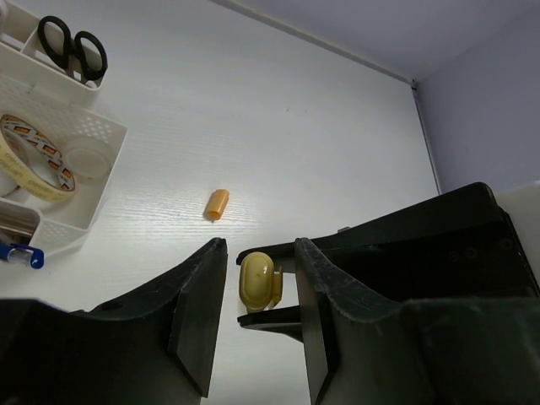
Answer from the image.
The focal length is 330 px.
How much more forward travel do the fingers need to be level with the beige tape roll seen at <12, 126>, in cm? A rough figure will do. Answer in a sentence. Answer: Depth-wise, along the approach, the beige tape roll seen at <12, 126> lies in front of the fingers by 19 centimetres.
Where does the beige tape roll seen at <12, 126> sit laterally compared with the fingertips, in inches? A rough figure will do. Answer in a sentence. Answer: Seen from the wrist camera, the beige tape roll seen at <12, 126> is offset from the fingertips by 10 inches to the left.
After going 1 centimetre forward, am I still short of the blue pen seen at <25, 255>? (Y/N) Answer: Y
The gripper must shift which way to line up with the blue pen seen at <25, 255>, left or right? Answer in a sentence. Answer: To line up with the blue pen seen at <25, 255>, the gripper must shift left.
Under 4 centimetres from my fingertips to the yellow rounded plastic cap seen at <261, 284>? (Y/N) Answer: Y
